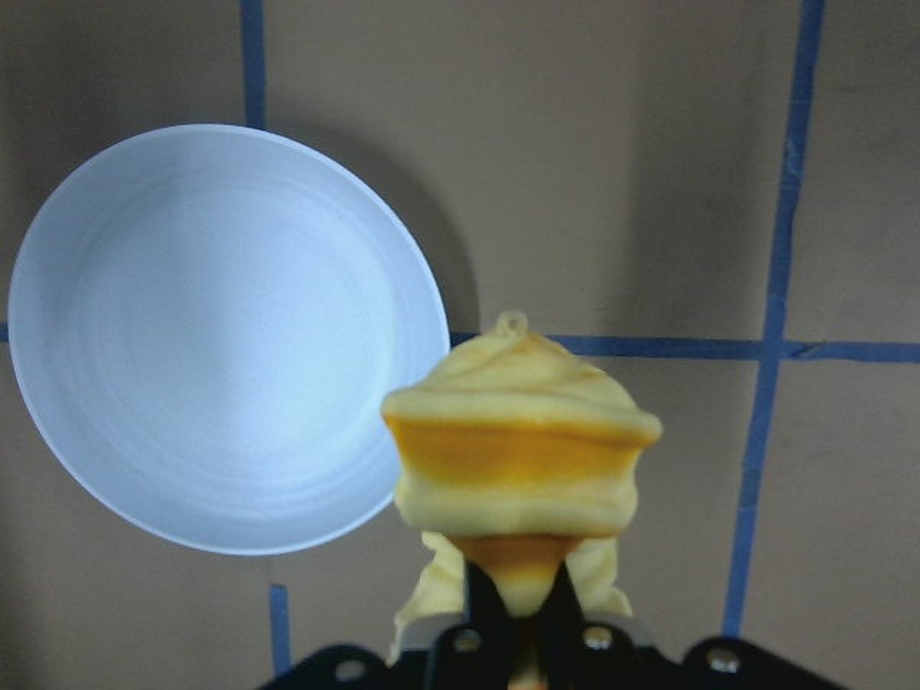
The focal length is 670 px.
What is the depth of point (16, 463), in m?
0.347
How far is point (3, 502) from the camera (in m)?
0.353
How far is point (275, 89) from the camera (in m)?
0.299
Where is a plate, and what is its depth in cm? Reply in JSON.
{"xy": [222, 302], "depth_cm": 32.2}
